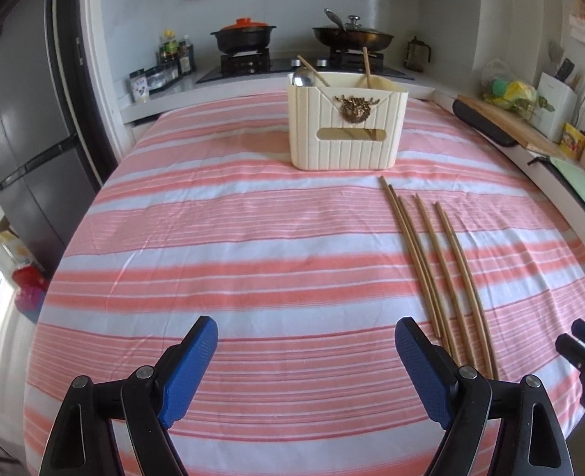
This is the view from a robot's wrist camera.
> Based on this photo, what's the distance between pixel (146, 424) and pixel (198, 199) in centimetres?
about 30.4 centimetres
> Check whether the distance from the camera to pixel (94, 259) exceeds 20 centimetres. (yes/no)
yes
> What distance is pixel (349, 256) from the camera at in centimetres?
about 24.6 centimetres
> Looking at this photo, what's the depth of pixel (132, 369) in centimetres?
about 16.6 centimetres
> Distance of pixel (238, 238) from camera < 10 centimetres? (yes/no)
no
> What's the range from the camera to pixel (198, 199) in centimetres?
about 32.0 centimetres
